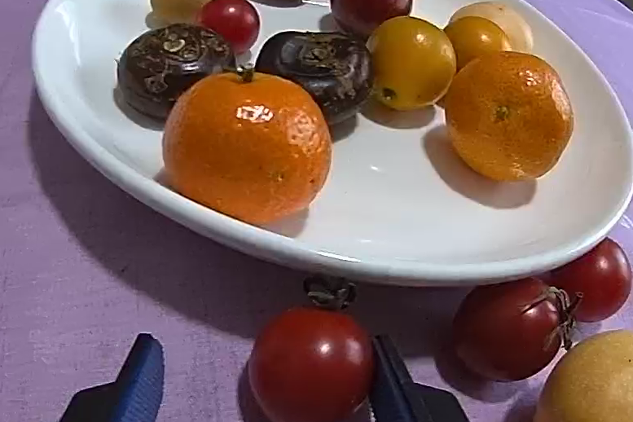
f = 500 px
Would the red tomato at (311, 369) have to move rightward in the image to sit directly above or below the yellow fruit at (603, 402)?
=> yes
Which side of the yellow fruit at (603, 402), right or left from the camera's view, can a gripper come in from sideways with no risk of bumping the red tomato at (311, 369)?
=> right
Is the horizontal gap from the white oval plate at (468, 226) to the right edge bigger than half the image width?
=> no
